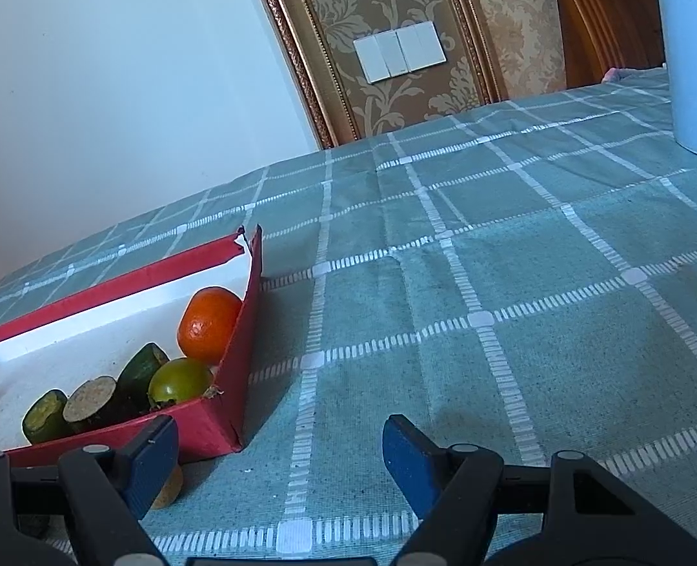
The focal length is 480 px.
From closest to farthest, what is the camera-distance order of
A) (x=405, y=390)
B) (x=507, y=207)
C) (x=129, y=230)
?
(x=405, y=390) → (x=507, y=207) → (x=129, y=230)

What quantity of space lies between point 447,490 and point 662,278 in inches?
8.35

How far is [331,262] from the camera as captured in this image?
349 mm

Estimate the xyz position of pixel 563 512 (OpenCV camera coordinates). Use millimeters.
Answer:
(36, 36, 66)

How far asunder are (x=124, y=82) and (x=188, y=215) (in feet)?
1.41

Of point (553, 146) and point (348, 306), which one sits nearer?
point (348, 306)

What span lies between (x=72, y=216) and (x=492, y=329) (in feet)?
3.03

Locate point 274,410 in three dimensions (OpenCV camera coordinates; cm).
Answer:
(-3.4, 6.0, 22.2)

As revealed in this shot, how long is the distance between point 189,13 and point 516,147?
70.5 cm

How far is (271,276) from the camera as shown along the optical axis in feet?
1.18

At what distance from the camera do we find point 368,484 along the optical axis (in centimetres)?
17.0

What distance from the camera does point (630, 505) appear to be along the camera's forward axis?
0.07 m

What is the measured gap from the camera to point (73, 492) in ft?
0.22

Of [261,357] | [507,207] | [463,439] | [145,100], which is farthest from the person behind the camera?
[145,100]

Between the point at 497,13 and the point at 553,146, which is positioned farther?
the point at 497,13

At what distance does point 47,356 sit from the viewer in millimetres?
349

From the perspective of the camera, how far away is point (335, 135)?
2.892ft

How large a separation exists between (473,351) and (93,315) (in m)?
0.31

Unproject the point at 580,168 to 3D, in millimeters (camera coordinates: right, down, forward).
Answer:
(200, -98, 371)

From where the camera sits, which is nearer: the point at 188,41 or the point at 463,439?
the point at 463,439

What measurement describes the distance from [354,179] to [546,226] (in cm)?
25.3

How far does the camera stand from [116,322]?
14.22 inches

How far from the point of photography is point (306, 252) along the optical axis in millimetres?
382
